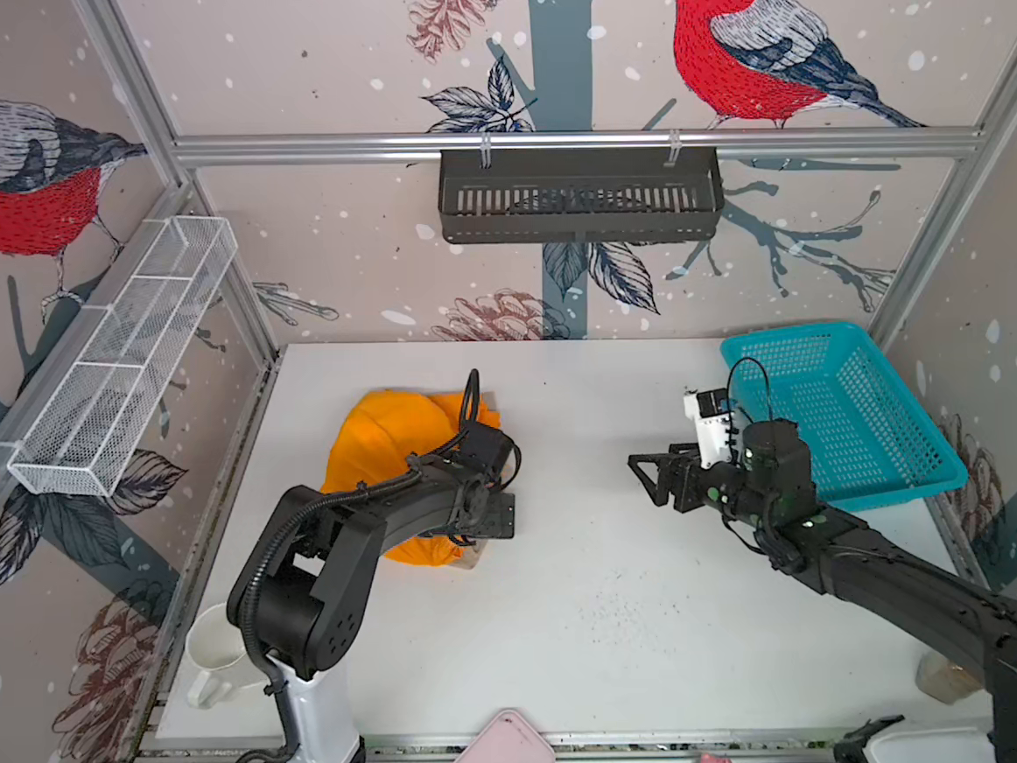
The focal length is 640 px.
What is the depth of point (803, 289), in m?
1.18
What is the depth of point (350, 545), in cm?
50.9
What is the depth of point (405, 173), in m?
1.00
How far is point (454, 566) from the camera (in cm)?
93.0
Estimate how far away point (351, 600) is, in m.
0.51
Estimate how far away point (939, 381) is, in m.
1.09
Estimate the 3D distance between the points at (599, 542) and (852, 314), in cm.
69.1
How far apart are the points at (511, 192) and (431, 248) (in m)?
0.22
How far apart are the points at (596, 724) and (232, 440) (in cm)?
79.5
